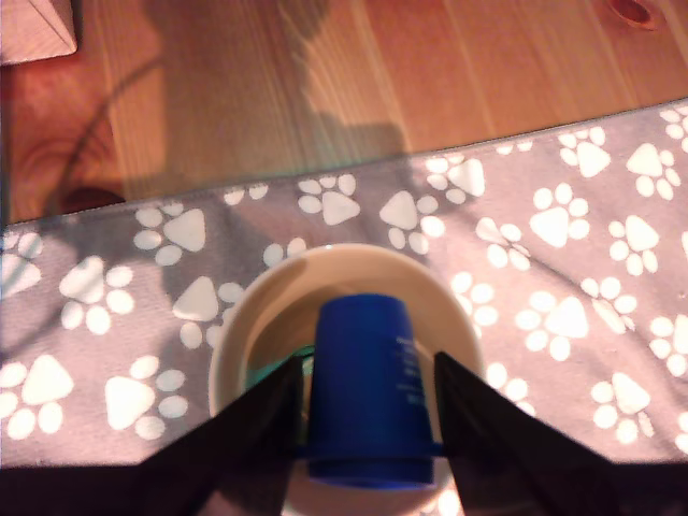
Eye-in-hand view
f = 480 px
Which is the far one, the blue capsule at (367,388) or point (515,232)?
point (515,232)
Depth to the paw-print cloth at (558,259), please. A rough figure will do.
25 centimetres
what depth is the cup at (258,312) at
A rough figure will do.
16 centimetres
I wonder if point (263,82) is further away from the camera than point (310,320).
yep
